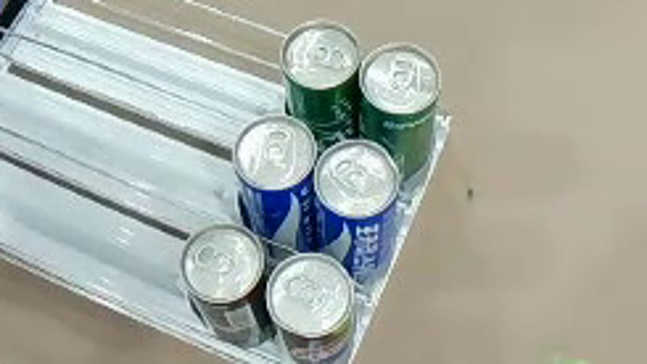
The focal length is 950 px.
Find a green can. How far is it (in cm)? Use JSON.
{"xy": [397, 77], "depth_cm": 59.8}
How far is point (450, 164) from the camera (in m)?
0.719
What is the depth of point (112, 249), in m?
0.696
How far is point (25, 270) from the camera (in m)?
0.696
